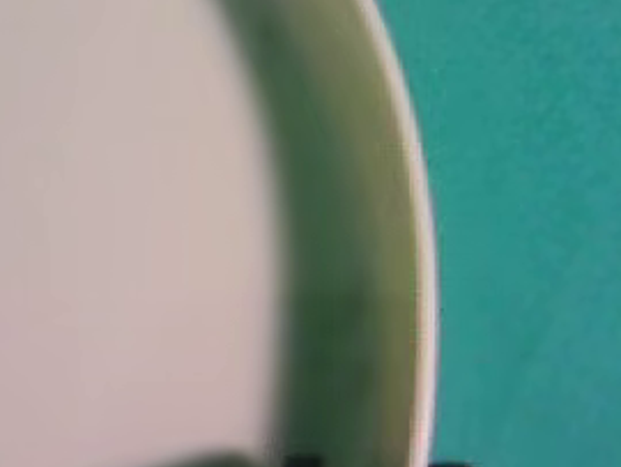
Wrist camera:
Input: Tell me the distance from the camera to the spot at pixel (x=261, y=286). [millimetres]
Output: 145
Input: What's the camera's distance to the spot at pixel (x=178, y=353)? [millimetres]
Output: 142
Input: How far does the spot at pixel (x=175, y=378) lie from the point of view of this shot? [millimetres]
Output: 142
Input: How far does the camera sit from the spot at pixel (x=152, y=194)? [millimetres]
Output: 146
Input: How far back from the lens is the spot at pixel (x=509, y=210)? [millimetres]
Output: 165
